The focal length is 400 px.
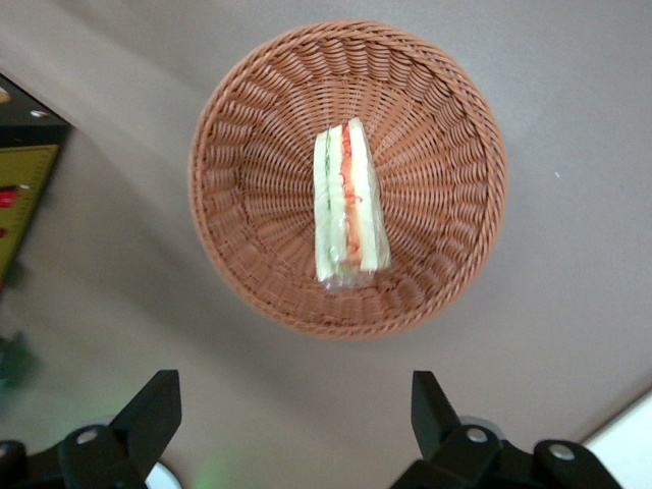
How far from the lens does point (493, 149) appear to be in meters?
0.332

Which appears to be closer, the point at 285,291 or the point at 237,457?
the point at 285,291

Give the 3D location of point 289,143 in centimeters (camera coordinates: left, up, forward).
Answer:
(3.9, 10.7, 39.6)

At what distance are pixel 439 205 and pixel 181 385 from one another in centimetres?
40.3

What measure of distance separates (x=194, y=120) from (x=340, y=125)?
0.161 m

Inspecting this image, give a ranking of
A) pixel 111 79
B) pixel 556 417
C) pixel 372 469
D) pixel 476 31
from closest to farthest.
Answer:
pixel 476 31, pixel 111 79, pixel 556 417, pixel 372 469

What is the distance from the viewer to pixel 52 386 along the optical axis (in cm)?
55.6

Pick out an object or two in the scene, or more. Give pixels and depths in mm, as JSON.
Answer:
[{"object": "basket", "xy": [235, 154], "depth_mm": 403}]

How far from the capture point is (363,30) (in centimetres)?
32.1

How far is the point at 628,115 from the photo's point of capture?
357 millimetres

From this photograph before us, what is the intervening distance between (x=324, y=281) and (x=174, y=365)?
1.013 ft

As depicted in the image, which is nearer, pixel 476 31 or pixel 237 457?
pixel 476 31

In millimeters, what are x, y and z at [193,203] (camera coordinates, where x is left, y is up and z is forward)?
(134, 46, 388)

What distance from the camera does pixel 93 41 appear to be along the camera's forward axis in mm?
403

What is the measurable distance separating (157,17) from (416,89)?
0.866 ft

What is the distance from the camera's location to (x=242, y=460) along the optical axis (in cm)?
55.2

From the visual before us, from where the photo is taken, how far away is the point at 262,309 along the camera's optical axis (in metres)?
0.410

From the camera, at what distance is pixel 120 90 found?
41.5 cm
